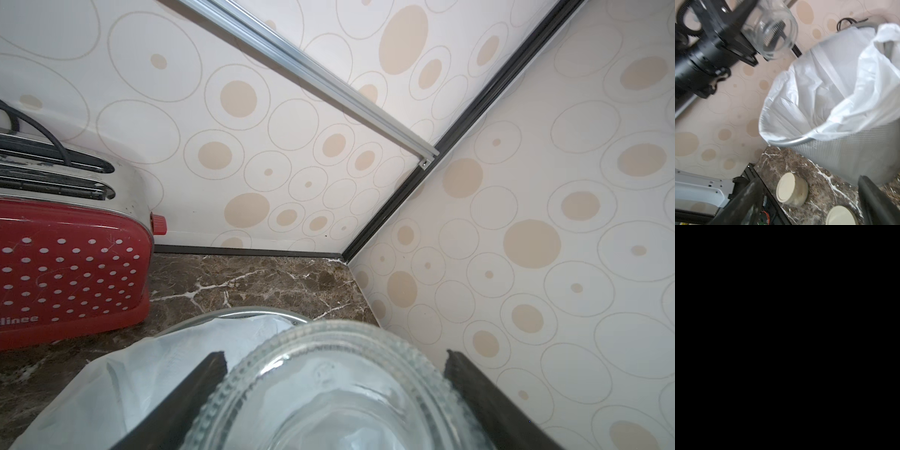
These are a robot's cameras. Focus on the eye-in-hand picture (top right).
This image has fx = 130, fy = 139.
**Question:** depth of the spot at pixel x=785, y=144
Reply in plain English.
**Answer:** Maybe 16.3 centimetres.

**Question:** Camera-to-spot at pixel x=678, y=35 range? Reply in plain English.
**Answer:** The spot at pixel x=678, y=35 sits about 22.3 centimetres away.

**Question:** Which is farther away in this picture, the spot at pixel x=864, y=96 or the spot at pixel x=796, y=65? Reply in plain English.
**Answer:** The spot at pixel x=796, y=65, I'd say.

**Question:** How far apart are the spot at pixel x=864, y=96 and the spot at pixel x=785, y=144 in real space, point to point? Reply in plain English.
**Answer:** approx 10.6 centimetres

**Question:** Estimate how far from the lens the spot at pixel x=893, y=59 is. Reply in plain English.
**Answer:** About 12.0 centimetres.

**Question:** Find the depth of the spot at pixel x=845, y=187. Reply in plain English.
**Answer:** Close to 33.1 centimetres.

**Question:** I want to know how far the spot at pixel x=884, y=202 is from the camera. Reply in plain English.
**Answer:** Approximately 5.9 centimetres.

